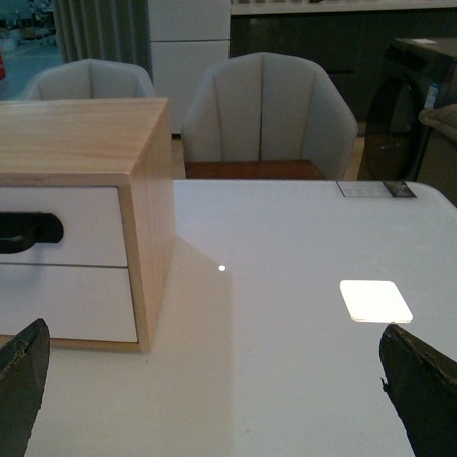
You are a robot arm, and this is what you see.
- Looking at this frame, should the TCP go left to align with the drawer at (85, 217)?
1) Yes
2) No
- 1
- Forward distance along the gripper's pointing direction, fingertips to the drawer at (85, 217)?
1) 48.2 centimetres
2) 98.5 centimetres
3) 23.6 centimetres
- 3
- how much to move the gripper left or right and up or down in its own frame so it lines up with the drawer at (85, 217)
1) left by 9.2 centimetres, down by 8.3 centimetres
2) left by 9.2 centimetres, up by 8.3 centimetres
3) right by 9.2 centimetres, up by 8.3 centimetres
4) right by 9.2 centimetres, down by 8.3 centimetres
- 1
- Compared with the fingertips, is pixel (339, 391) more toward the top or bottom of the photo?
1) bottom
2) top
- 1
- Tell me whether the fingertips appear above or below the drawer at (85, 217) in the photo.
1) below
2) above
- 1
